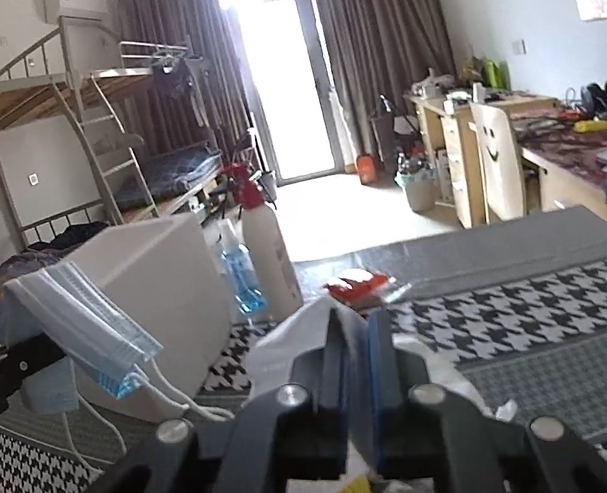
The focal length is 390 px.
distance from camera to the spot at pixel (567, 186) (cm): 70
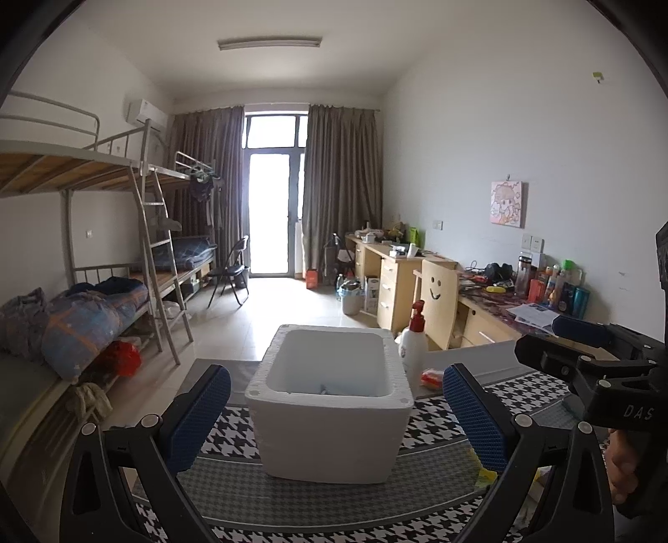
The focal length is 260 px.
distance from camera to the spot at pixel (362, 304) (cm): 277
